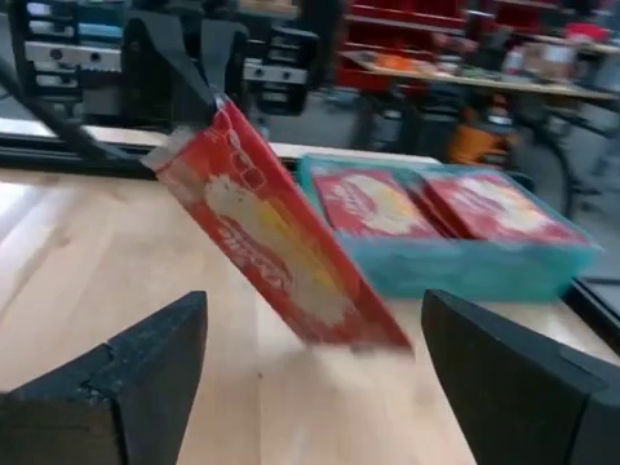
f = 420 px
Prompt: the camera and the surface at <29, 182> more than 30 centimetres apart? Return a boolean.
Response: True

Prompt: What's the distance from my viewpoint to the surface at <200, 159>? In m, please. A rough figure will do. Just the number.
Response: 0.20

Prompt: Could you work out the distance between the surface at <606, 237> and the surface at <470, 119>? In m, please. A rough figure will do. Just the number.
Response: 1.08

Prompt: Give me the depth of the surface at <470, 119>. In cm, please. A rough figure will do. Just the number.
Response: 288

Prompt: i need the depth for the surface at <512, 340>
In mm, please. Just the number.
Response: 78

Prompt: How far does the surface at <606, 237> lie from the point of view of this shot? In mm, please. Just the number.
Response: 2656

